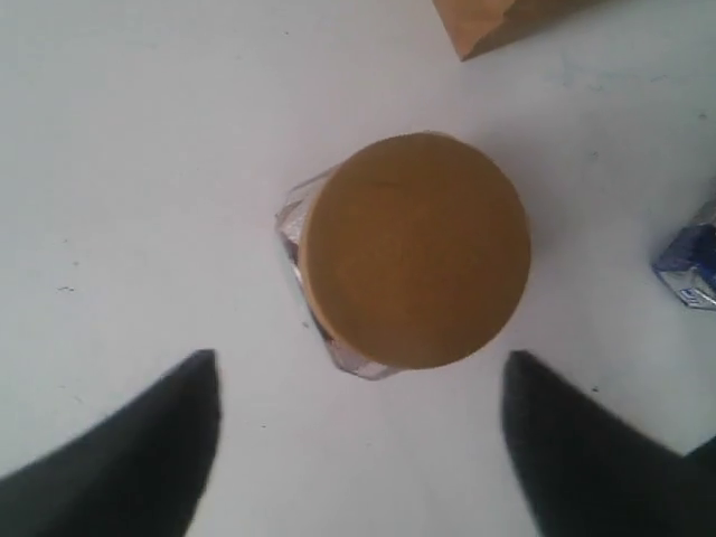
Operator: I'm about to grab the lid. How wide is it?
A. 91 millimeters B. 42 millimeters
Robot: A. 91 millimeters
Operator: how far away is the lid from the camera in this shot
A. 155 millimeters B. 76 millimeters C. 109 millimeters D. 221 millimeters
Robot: D. 221 millimeters
